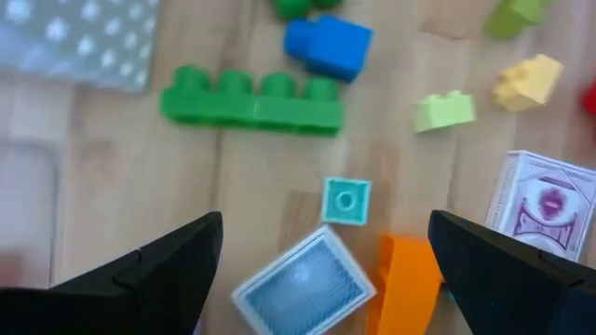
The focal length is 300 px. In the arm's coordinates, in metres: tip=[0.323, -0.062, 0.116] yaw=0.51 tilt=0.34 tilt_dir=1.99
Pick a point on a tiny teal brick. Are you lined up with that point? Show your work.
Tiny teal brick: pixel (345, 201)
Going straight down, the gripper lands at: (308, 192)
Gap right in the picture ~ 0.025 m
Gap up in the picture ~ -0.004 m
Picture right, in the arm's axes = (cos(yaw), sin(yaw)) = (cos(0.51), sin(0.51)) = (0.873, 0.488)
Picture up, in the arm's axes = (-sin(yaw), cos(yaw)) = (-0.488, 0.873)
Move = gap right * picture right + gap up * picture up = 0.025 * (0.873, 0.488) + (-0.004) * (-0.488, 0.873) = (0.024, 0.009) m
Target = tip + move = (0.323, -0.062) + (0.024, 0.009) = (0.347, -0.053) m
Distance to move = sqrt(0.024**2 + 0.009**2) = 0.026 m
Lined up (within 0.02 m)? 0.026 >= 0.02, so no
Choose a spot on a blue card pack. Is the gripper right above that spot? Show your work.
Blue card pack: pixel (303, 284)
Going straight down, the gripper lands at: (308, 192)
Gap right in the picture ~ -0.006 m
Gap up in the picture ~ -0.066 m
Picture right, in the arm's axes = (cos(yaw), sin(yaw)) = (cos(0.51), sin(0.51)) = (0.873, 0.488)
Picture up, in the arm's axes = (-sin(yaw), cos(yaw)) = (-0.488, 0.873)
Move = gap right * picture right + gap up * picture up = -0.006 * (0.873, 0.488) + (-0.066) * (-0.488, 0.873) = (0.027, -0.061) m
Target = tip + move = (0.323, -0.062) + (0.027, -0.061) = (0.350, -0.123) m
Distance to move = sqrt(0.027**2 + (-0.061)**2) = 0.067 m
Lined up (within 0.02 m)? 0.067 >= 0.02, so no
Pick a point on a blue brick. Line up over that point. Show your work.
Blue brick: pixel (325, 45)
Going straight down, the gripper lands at: (308, 192)
Gap right in the picture ~ 0.010 m
Gap up in the picture ~ 0.106 m
Picture right, in the arm's axes = (cos(yaw), sin(yaw)) = (cos(0.51), sin(0.51)) = (0.873, 0.488)
Picture up, in the arm's axes = (-sin(yaw), cos(yaw)) = (-0.488, 0.873)
Move = gap right * picture right + gap up * picture up = 0.010 * (0.873, 0.488) + 0.106 * (-0.488, 0.873) = (-0.043, 0.097) m
Target = tip + move = (0.323, -0.062) + (-0.043, 0.097) = (0.280, 0.035) m
Distance to move = sqrt((-0.043)**2 + 0.097**2) = 0.106 m
Already lined up (within 0.02 m)? 0.106 >= 0.02, so no
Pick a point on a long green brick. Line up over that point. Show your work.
Long green brick: pixel (251, 102)
Going straight down, the gripper lands at: (308, 192)
Gap right in the picture ~ -0.040 m
Gap up in the picture ~ 0.065 m
Picture right, in the arm's axes = (cos(yaw), sin(yaw)) = (cos(0.51), sin(0.51)) = (0.873, 0.488)
Picture up, in the arm's axes = (-sin(yaw), cos(yaw)) = (-0.488, 0.873)
Move = gap right * picture right + gap up * picture up = -0.040 * (0.873, 0.488) + 0.065 * (-0.488, 0.873) = (-0.067, 0.037) m
Target = tip + move = (0.323, -0.062) + (-0.067, 0.037) = (0.256, -0.025) m
Distance to move = sqrt((-0.067)**2 + 0.037**2) = 0.077 m
Already lined up (within 0.02 m)? 0.077 >= 0.02, so no
